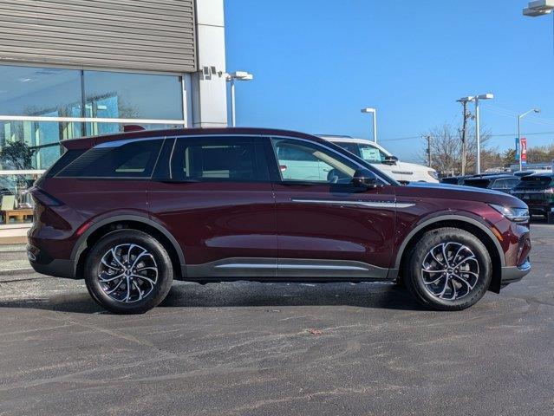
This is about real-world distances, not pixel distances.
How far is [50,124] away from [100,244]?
24.7 ft

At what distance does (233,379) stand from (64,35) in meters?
9.96

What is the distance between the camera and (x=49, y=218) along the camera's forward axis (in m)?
5.84

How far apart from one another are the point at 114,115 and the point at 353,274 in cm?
899

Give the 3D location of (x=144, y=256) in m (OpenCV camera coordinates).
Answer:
(-1.37, 0.51, 5.80)

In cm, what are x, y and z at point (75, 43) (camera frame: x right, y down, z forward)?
(-425, -347, 1184)

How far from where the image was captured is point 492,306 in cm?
612

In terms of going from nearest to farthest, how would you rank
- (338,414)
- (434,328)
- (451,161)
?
(338,414)
(434,328)
(451,161)

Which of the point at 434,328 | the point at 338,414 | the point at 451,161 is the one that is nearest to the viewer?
the point at 338,414

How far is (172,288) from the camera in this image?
24.6 ft

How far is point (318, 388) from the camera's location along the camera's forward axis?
12.8 feet

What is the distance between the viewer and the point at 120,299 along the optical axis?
5.86 m

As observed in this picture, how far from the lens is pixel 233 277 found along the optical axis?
19.2ft

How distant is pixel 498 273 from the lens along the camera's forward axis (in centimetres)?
584

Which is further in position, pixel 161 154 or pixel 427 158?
pixel 427 158

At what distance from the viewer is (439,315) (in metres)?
5.72

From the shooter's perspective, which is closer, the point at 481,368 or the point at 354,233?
the point at 481,368

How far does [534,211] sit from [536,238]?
5841mm

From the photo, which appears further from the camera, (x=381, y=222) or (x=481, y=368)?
(x=381, y=222)

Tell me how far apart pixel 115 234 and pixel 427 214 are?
3222mm

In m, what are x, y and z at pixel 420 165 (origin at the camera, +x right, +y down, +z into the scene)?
(3.74, -1.09, 14.59)

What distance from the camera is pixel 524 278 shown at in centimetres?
771

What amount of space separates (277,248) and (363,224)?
92 centimetres
